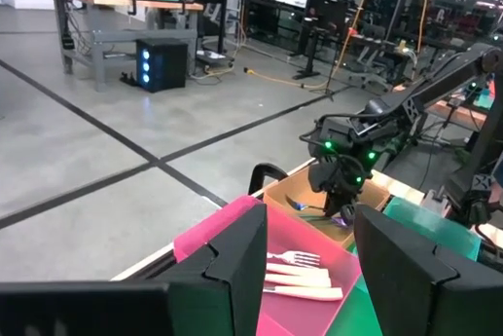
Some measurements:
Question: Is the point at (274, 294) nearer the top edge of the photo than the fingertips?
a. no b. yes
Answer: a

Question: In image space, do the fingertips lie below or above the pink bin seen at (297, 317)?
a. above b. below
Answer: a

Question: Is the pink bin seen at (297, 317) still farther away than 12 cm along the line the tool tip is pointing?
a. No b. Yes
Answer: b

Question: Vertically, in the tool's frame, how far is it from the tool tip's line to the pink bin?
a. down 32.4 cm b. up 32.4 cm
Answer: a

